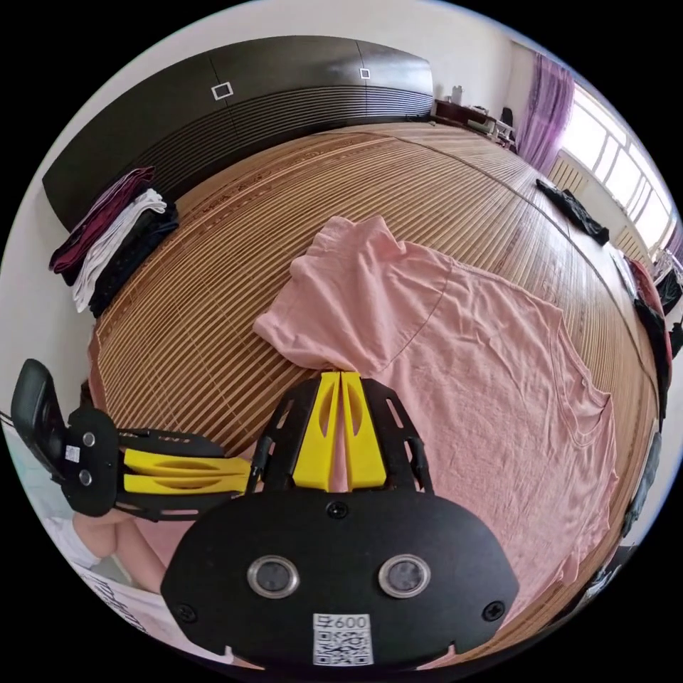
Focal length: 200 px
Operator: Camera distance of the spot at pixel (420, 287), in inches?
Robot: 9.1
Operator: Looking at this photo, is the spot at pixel (334, 331) or the spot at pixel (270, 223) farther from where the picture was taken?
Robot: spot at pixel (270, 223)
Operator: What's the z-distance of the spot at pixel (214, 368) from the camera, in inches?
Robot: 8.3
